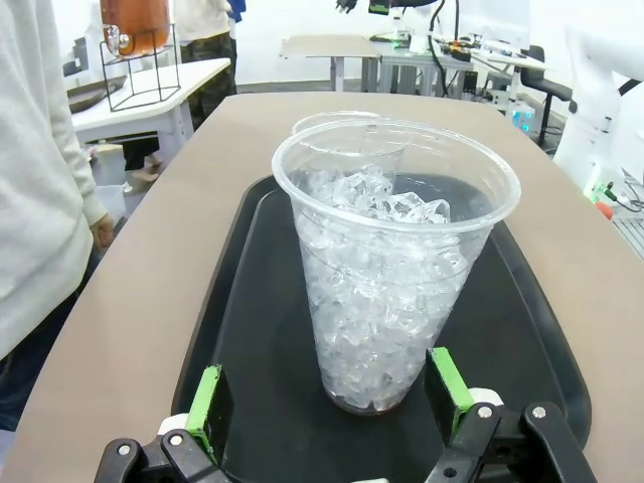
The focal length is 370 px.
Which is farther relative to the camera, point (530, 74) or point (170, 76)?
point (530, 74)

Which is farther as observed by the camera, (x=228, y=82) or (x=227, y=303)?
(x=228, y=82)

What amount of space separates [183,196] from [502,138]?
20.23 inches

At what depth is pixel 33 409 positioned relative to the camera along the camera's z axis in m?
0.19

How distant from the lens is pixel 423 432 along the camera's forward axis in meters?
0.19

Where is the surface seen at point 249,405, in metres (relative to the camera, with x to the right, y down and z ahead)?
(-0.046, 0.096, 0.208)

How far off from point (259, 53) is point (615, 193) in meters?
3.47

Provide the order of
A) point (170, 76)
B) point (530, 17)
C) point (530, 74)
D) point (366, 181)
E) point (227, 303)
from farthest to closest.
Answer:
point (530, 74)
point (530, 17)
point (170, 76)
point (227, 303)
point (366, 181)

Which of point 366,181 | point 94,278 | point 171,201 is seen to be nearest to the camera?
point 366,181

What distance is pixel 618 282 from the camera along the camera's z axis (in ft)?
0.93

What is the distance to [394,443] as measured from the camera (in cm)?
18.8

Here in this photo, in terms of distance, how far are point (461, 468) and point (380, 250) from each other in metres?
0.07

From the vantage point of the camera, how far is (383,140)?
16.7cm

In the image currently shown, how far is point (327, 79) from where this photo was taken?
136.30 inches

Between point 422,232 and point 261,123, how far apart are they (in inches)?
20.94

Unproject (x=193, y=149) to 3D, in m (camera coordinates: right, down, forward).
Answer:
(-0.194, -0.148, 0.508)

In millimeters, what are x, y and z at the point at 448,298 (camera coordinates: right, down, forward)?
(50, 20, 140)

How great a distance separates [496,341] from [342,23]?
11.877ft

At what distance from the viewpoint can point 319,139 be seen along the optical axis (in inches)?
5.97

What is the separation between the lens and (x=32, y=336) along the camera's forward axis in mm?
320

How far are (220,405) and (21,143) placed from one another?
34.1 cm

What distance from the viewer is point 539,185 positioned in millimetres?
431

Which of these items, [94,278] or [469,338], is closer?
[469,338]
